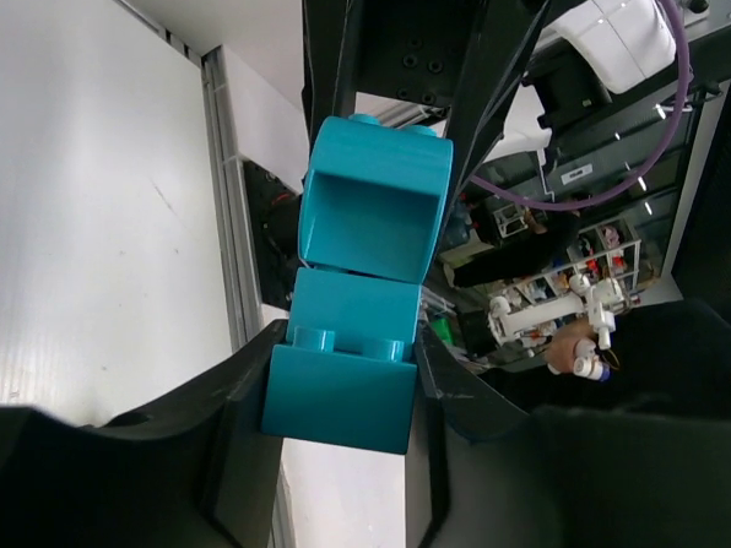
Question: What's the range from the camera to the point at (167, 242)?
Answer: 0.444 meters

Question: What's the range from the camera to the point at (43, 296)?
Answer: 0.321 meters

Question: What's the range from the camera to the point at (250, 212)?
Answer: 0.564 meters

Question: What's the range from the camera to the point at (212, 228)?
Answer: 0.513 meters

